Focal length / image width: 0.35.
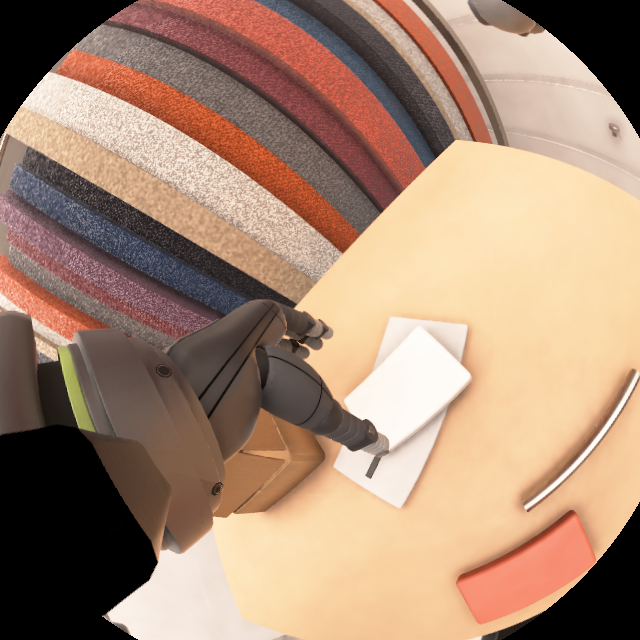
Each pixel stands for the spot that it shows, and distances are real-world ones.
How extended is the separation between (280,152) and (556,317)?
19.90 inches

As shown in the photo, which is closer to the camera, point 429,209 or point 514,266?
point 514,266

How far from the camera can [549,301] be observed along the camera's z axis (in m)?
0.133

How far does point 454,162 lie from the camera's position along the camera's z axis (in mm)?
282

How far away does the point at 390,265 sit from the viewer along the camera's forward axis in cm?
30.5

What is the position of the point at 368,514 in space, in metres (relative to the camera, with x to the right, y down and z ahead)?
(0.053, 0.213, 0.173)

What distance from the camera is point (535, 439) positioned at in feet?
0.339

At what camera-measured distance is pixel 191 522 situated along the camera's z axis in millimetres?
25

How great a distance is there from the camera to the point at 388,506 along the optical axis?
0.165m

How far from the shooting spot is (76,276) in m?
0.317

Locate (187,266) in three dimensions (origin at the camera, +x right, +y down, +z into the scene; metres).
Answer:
(-0.310, -0.125, 0.445)

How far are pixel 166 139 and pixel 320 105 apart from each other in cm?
29.4

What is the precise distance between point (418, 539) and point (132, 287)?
654mm

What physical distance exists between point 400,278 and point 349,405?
177 mm

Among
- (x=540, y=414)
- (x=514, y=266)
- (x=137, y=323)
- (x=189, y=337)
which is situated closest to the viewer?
(x=189, y=337)

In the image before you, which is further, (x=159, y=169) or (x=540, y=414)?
(x=159, y=169)

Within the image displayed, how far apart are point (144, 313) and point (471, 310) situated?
69.0 cm

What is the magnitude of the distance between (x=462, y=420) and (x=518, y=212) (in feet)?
0.856

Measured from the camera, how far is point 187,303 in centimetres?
48.2

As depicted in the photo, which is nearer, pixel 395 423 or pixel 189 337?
pixel 189 337

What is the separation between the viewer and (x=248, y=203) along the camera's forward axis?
1.169 feet

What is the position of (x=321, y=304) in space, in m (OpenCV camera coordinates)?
(0.003, -0.027, 0.380)

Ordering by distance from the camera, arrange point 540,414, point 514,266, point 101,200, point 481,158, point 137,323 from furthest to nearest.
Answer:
1. point 137,323
2. point 101,200
3. point 481,158
4. point 514,266
5. point 540,414
